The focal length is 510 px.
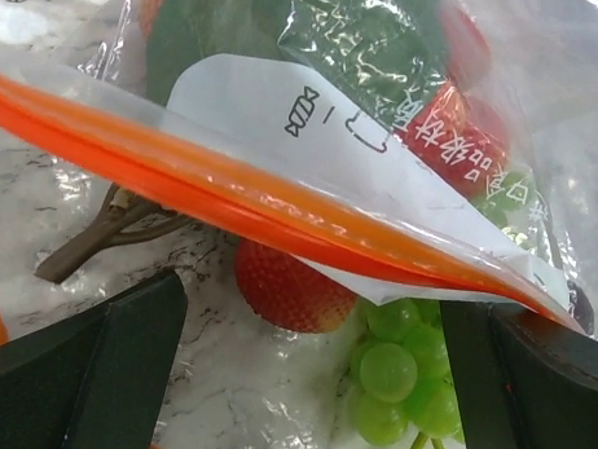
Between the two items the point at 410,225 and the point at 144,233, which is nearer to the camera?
the point at 410,225

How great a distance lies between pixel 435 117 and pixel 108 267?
9.8 centimetres

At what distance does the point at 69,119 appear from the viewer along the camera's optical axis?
0.08 meters

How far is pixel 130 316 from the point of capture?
113 mm

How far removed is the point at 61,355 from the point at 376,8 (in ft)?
0.30

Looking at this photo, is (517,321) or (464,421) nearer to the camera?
(517,321)

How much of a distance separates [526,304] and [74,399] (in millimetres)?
86

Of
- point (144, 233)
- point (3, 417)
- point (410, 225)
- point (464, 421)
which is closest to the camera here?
point (3, 417)

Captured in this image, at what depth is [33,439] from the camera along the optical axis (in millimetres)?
78

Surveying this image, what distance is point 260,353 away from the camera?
0.17 meters

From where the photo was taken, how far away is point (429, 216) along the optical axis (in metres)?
0.10

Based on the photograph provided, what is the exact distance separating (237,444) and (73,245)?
0.245 ft

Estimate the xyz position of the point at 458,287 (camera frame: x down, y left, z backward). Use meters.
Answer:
(0.011, -0.029, -0.090)

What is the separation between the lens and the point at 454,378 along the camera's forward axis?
0.13 m

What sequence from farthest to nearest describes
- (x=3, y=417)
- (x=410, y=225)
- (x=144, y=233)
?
(x=144, y=233) → (x=410, y=225) → (x=3, y=417)

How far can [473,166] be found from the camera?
120 mm

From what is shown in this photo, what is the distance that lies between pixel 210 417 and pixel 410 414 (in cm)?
6.6

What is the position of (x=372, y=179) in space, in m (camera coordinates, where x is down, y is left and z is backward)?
(-0.009, -0.014, -0.096)

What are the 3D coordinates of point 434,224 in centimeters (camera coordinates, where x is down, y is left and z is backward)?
(0.0, -2.6, -9.7)

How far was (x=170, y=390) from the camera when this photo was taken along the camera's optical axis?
0.480 feet

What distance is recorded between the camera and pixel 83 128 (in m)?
0.08

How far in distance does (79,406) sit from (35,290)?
0.05m

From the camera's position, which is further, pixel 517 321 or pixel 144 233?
pixel 144 233
